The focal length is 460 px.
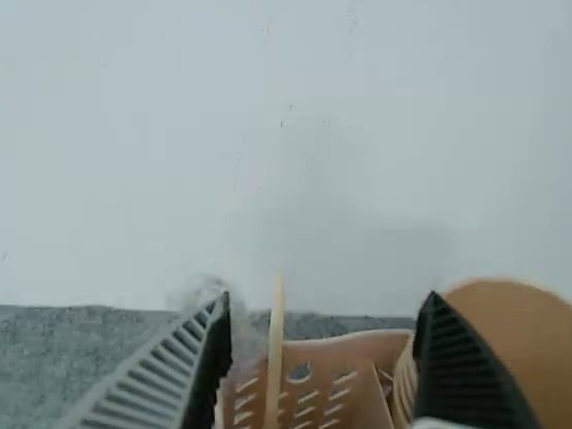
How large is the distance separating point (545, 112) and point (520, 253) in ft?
0.428

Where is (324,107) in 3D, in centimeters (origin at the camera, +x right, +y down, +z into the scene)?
(2.4, -6.6, 28.7)

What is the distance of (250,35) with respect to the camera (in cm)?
25.7

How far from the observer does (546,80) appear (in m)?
0.292

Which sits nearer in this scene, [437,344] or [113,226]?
[437,344]

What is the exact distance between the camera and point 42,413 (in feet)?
0.984

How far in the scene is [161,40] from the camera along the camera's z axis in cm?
25.5

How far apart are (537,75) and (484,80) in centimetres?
3.4

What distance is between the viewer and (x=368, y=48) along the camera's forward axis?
26.7 centimetres

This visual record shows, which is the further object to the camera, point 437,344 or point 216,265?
point 216,265

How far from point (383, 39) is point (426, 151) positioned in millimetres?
86

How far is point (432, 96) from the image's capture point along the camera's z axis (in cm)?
29.0

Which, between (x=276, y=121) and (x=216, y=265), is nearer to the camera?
(x=276, y=121)

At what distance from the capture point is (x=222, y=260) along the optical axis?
1.214 feet

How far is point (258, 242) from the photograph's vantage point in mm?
360

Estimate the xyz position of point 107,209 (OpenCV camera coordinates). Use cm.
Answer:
(-12.6, -0.4, 32.8)

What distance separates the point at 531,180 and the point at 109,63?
29.4 cm
